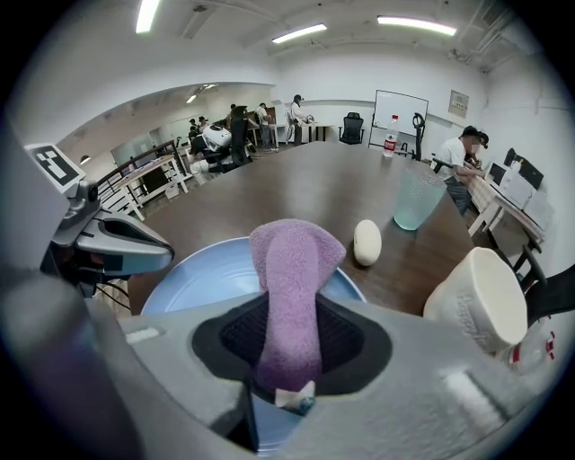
The Euclidean distance from the plate at (202, 274) to the surface at (255, 138) measures 543.5 centimeters.
The direct distance between the cloth at (292, 270) and the surface at (223, 170) works out to 197.9 centimeters.
As the crow flies, the surface at (241, 208) to the surface at (289, 159) is 38.7 centimeters.
From the lens, the surface at (292, 346) is about 7.8 centimeters away.
The estimated depth of the plate at (202, 274) from the camera is 16.0 centimeters.
In the real scene, the surface at (405, 252) and the surface at (244, 174) are separated by 50.9 centimeters, point to point.
